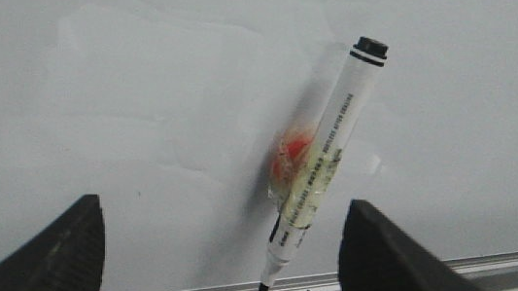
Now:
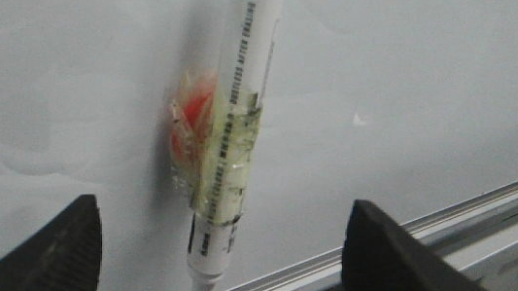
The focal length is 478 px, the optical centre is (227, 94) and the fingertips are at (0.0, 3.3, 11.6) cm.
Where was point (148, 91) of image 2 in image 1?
[266, 131]
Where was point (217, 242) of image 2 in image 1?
[293, 239]
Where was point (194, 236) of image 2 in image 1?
[277, 231]
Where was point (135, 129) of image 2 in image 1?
[251, 153]
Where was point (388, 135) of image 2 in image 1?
[415, 192]
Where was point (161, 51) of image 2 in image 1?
[283, 108]
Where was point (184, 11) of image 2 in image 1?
[302, 86]
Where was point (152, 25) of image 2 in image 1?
[280, 92]
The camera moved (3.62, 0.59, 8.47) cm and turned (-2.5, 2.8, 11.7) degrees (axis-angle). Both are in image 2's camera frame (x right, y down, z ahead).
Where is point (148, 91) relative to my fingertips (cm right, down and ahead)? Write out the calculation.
In image 1: (266, 131)
Lens distortion: small
With the camera's turn undone = (266, 131) rotated by (2.5, -2.8, -11.7) degrees = (247, 104)
Disparity in x = 247 - 148 = 99 px
Pixels from centre = 247 - 227 = 20 px
Depth = (focal length × move right - pixels from centre × move ahead) / disparity = (478 × 3.62 - 20 × 8.47) / 99 = (1730.36 - 169.4) / 99 = 1560.96 / 99 = 15.8 cm
Right of the camera = (x - centre x) × depth / focal length = (148 - 227) × 15.8 / 478 = -2.6 cm
Down from the camera = (y - centre y) × depth / focal length = (91 - 94) × 15.8 / 478 = -0.1 cm
Offset = (right, down, depth) - fingertips = (-2.6, -0.1, 15.8) - (0.0, 3.3, 11.6) = (-2.6, -3.4, 4.2) cm
Between the fingers? no
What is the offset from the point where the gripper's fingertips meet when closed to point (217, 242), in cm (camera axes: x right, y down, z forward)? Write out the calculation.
In image 1: (293, 239)
Lens distortion: small
With the camera's turn undone = (293, 239) rotated by (2.5, -2.8, -11.7) degrees = (294, 202)
Disparity in x = 294 - 217 = 77 px
Pixels from centre = 294 - 227 = 67 px
Depth = (focal length × move right - pixels from centre × move ahead) / disparity = (478 × 3.62 - 67 × 8.47) / 77 = (1730.36 - 567.49) / 77 = 1162.87 / 77 = 15.1 cm
Right of the camera = (x - centre x) × depth / focal length = (217 - 227) × 15.1 / 478 = -0.3 cm
Down from the camera = (y - centre y) × depth / focal length = (242 - 94) × 15.1 / 478 = 4.7 cm
Offset = (right, down, depth) - fingertips = (-0.3, 4.7, 15.1) - (0.0, 3.3, 11.6) = (-0.3, 1.4, 3.5) cm
Between the fingers? no
